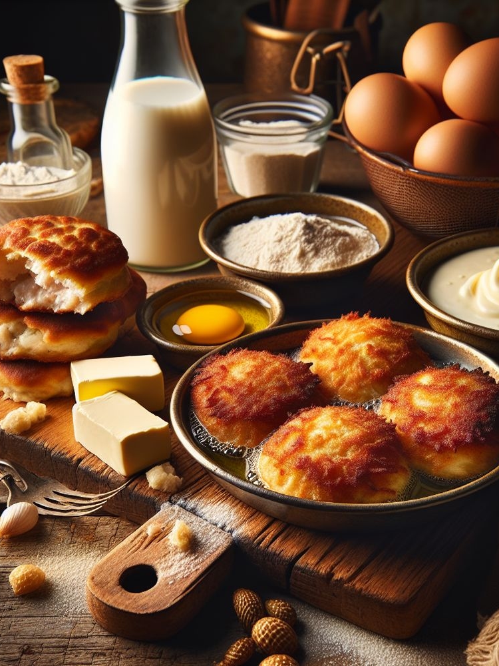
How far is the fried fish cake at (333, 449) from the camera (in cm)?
51.3
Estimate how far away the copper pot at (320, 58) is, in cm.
87.5
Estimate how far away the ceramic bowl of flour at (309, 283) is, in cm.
67.7
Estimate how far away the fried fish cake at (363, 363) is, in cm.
57.5
